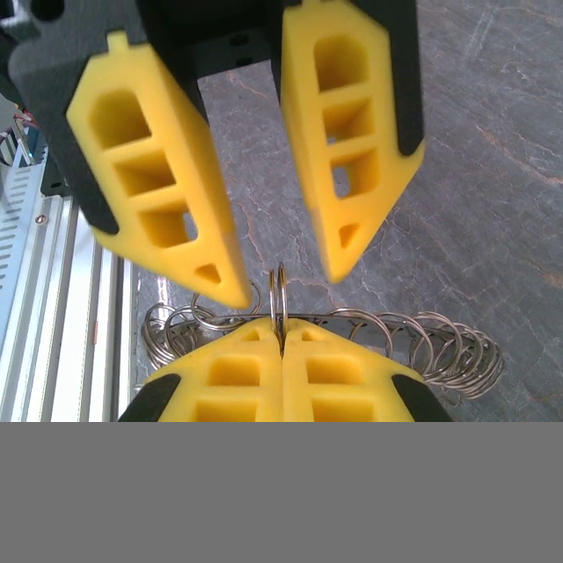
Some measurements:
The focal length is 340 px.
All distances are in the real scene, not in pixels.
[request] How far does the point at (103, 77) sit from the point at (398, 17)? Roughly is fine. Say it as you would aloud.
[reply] Two inches
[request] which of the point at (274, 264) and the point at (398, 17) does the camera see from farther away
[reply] The point at (274, 264)
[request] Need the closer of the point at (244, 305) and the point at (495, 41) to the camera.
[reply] The point at (244, 305)
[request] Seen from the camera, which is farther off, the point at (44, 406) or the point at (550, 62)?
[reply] The point at (550, 62)
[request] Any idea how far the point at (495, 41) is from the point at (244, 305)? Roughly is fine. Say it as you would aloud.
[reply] Twenty-two inches
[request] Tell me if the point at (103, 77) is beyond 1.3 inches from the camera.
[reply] Yes
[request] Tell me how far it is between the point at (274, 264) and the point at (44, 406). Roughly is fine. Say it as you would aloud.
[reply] Eight inches
